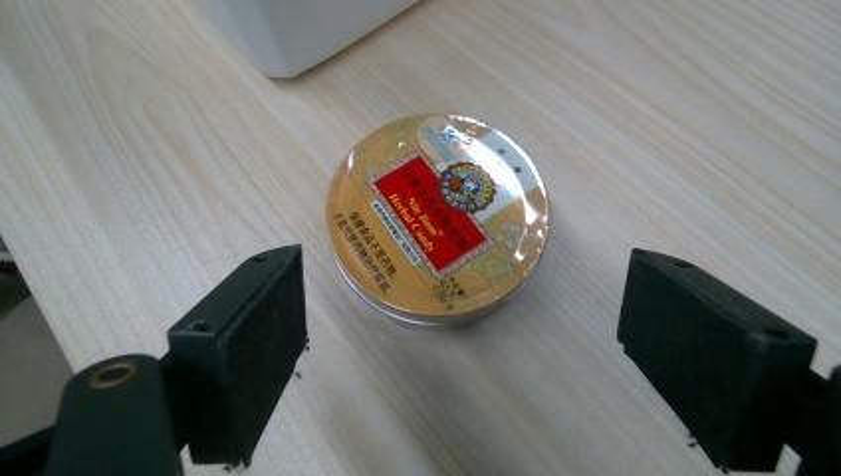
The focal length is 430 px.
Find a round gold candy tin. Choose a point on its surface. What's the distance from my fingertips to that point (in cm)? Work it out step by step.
Where the fingertips would meet: at (453, 263), depth ≈ 11.2 cm
Round gold candy tin: at (439, 203), depth ≈ 13.7 cm
Forward = object depth - fingertip depth = 13.7 - 11.2 = 2.5 cm
Right of the fingertips ≈ -0.3 cm
Down from the fingertips ≈ -1.7 cm
Straight-line distance = sqrt(forward^2 + right^2 + down^2) = sqrt(2.5^2 + (-0.3)^2 + (-1.7)^2) = 3.0 cm
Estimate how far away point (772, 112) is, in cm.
17.5
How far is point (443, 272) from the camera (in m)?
0.129
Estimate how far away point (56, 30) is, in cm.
19.6
